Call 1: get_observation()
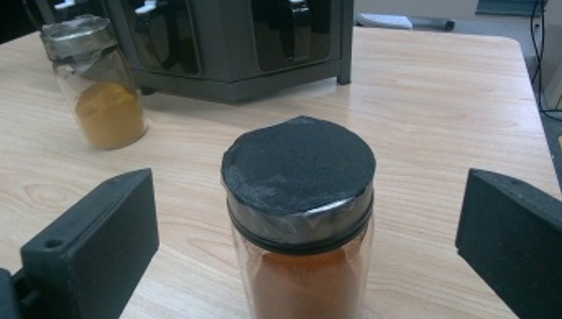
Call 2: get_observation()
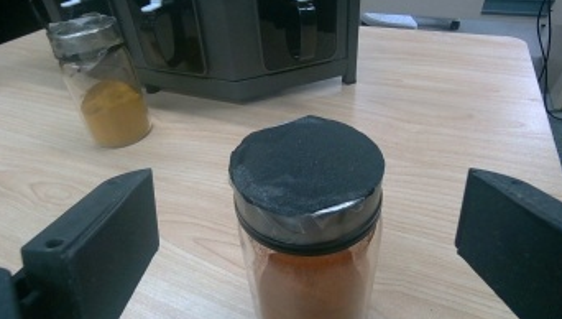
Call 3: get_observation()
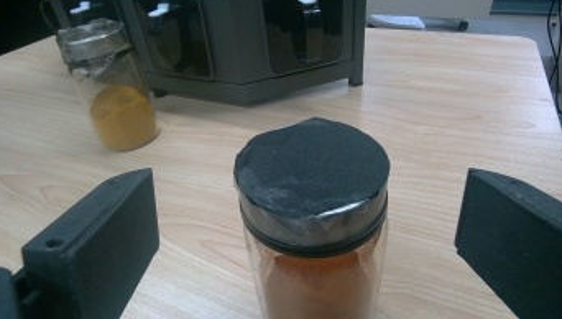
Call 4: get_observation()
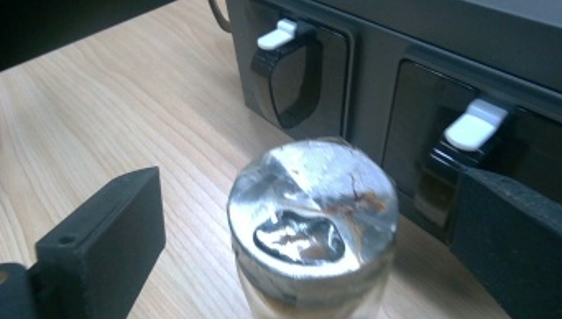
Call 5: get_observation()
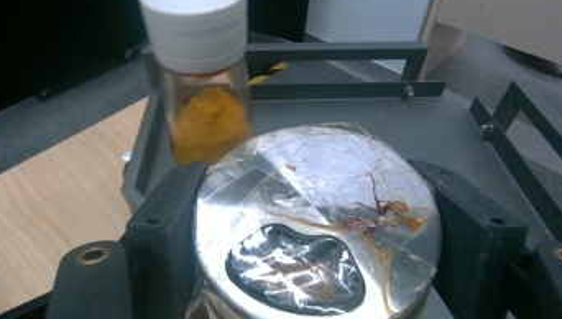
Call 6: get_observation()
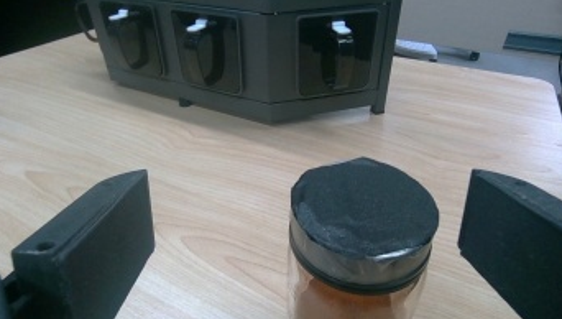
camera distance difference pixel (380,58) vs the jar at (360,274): 25.3 centimeters
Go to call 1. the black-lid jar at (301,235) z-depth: 10.8 centimeters
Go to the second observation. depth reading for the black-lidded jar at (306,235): 10.8 centimeters
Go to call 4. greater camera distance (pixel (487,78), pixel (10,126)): pixel (10,126)
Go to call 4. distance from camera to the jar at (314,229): 12.0 centimeters
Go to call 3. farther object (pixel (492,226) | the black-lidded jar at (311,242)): the black-lidded jar at (311,242)
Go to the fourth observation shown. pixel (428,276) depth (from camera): 20.2 centimeters
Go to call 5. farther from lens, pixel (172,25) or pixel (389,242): pixel (172,25)
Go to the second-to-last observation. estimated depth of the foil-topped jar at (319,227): 7.2 centimeters
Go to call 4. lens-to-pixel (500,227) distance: 8.2 centimeters
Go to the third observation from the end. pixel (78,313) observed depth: 6.3 centimeters
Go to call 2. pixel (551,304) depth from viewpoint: 7.1 centimeters
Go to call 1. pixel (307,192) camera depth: 10.9 centimeters
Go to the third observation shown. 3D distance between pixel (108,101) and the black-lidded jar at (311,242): 25.3 centimeters
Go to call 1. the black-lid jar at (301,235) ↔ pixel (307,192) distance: 1.3 centimeters
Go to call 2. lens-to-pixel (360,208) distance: 10.7 centimeters
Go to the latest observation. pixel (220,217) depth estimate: 26.4 centimeters
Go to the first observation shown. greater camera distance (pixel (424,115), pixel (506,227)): pixel (424,115)
